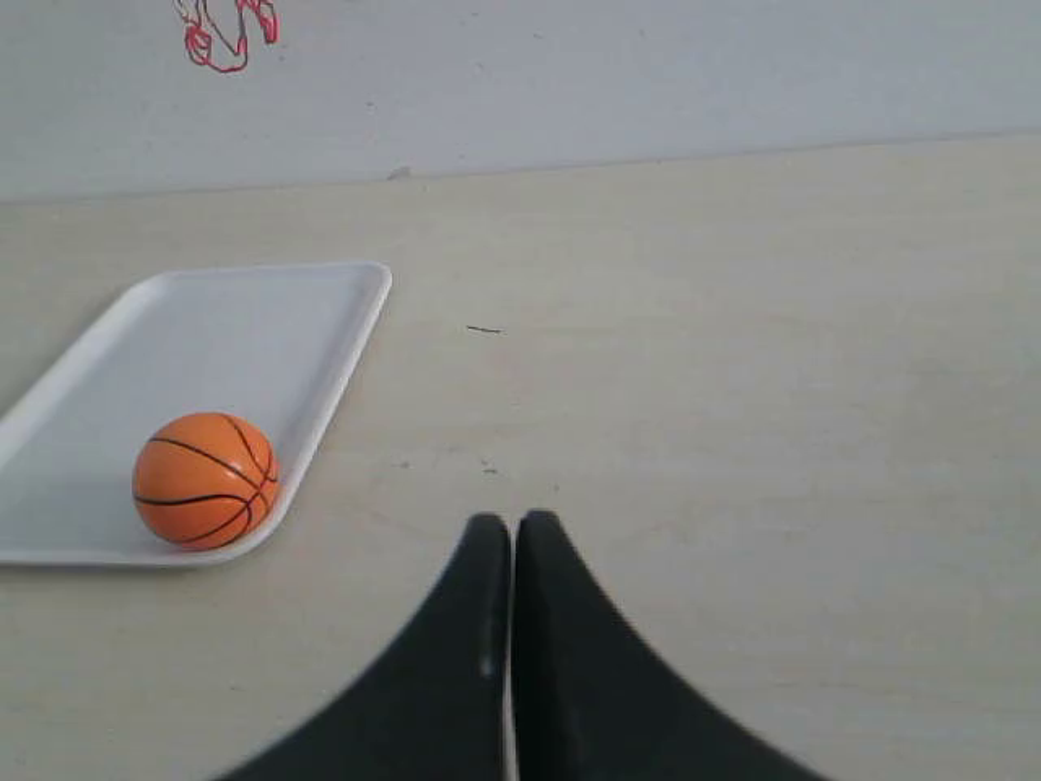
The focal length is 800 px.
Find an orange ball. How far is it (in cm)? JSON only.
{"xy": [205, 479], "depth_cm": 33.8}
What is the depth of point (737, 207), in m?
0.58
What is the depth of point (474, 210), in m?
0.63
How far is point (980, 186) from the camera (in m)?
0.56
